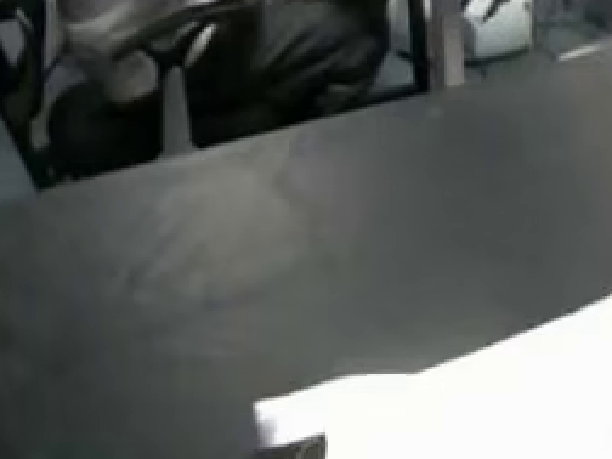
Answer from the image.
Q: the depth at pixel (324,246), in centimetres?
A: Roughly 47.6cm
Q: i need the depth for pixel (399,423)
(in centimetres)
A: Roughly 31.2cm
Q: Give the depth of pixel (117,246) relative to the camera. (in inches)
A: Roughly 20.1in
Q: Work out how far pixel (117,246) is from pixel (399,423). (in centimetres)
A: Roughly 25.7cm
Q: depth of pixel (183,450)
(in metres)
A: Roughly 0.357m
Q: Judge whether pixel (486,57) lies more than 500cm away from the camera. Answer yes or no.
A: No
